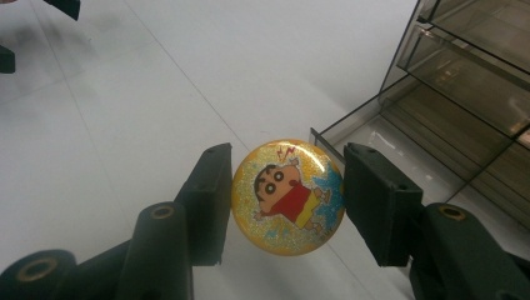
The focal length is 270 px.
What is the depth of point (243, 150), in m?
0.198
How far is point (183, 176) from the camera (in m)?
0.189
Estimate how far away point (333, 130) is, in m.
0.205
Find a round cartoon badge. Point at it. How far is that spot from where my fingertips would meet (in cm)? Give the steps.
Where the fingertips would meet: at (286, 165), depth ≈ 11.2 cm
Round cartoon badge: at (288, 203), depth ≈ 8.5 cm
Ahead = object depth - fingertip depth = 8.5 - 11.2 = -2.7 cm
Right of the fingertips ≈ -0.2 cm
Down from the fingertips ≈ 1.0 cm
Straight-line distance = sqrt(ahead^2 + right^2 + down^2) = sqrt((-2.7)^2 + (-0.2)^2 + 1.0^2) = 2.9 cm
